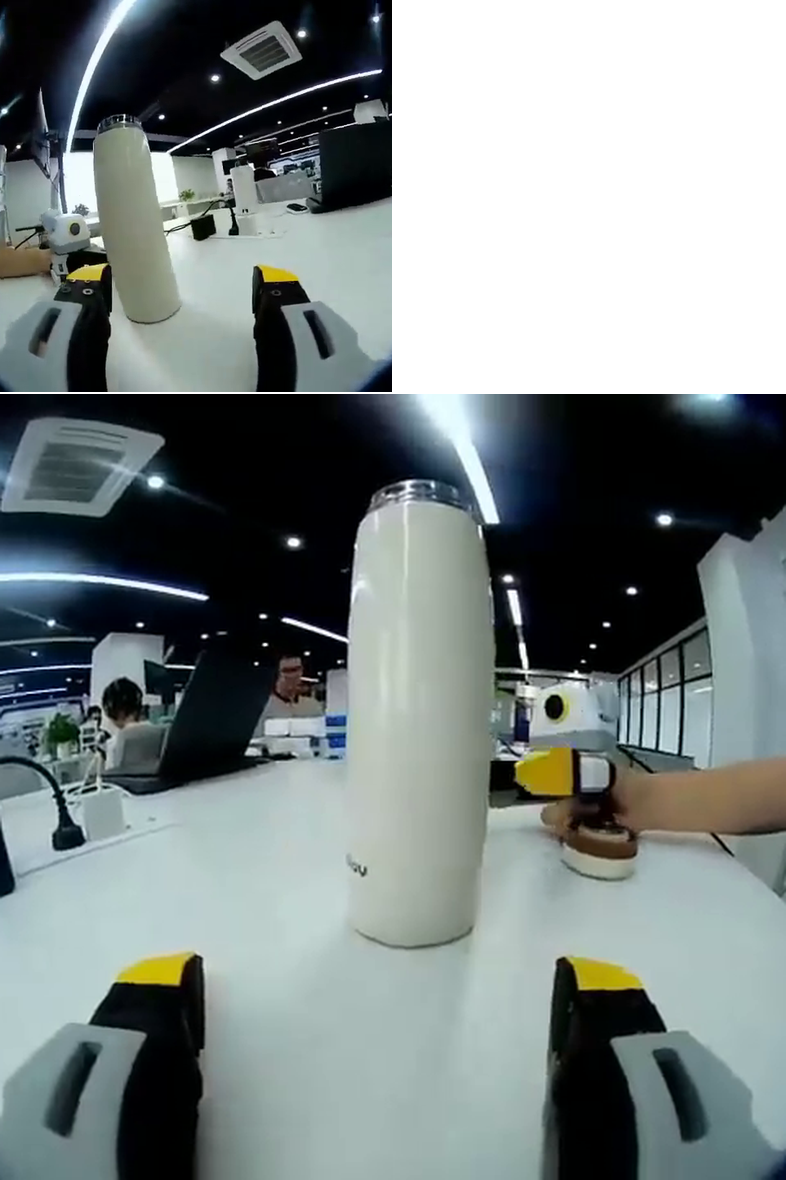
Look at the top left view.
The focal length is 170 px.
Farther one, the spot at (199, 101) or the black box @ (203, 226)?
the spot at (199, 101)

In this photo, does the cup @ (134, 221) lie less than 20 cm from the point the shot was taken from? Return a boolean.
true

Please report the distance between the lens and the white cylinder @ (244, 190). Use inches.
approx. 29.6 in

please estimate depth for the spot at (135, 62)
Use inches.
approx. 75.8 in

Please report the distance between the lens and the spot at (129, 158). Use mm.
approx. 140 mm

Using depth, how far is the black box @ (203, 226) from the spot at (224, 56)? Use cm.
approx. 238.4 cm

